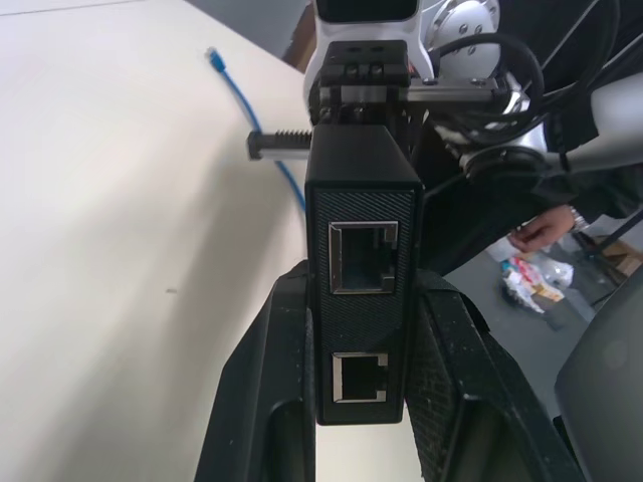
distance between the spot at pixel column 217, row 175 and the box at pixel column 361, row 230 (cm) = 24.7
the spot at pixel column 217, row 175 observed depth (cm) = 30.0
the box at pixel column 361, row 230 camera range (cm) = 7.4
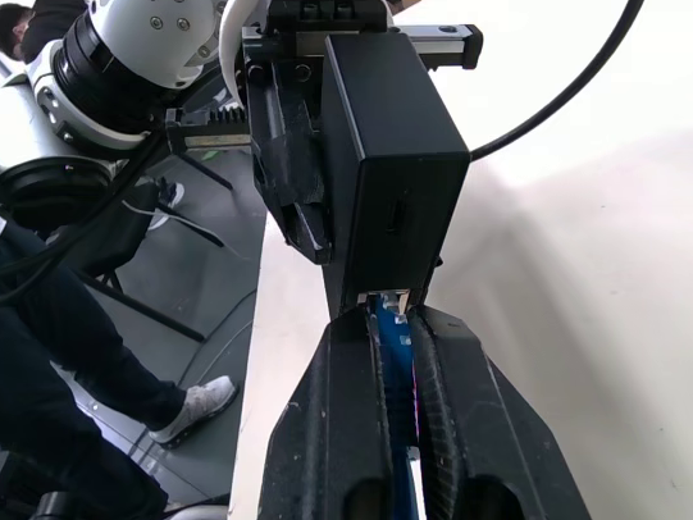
distance between the spot at pixel column 35, row 89 and the spot at pixel column 593, row 283 (cm) = 26.9
the spot at pixel column 593, row 283 observed depth (cm) = 21.7
the spot at pixel column 99, row 68 camera range (cm) = 22.4
